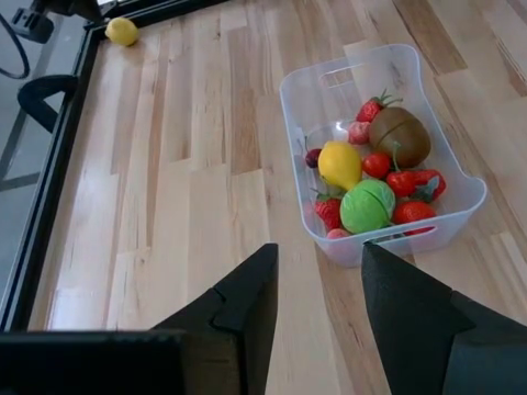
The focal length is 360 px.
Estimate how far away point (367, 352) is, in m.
0.291
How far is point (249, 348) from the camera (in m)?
0.064
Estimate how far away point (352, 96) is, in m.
0.415
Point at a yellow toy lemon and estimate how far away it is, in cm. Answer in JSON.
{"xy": [122, 31], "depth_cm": 57.7}
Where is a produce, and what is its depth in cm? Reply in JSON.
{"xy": [369, 199], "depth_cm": 30.3}
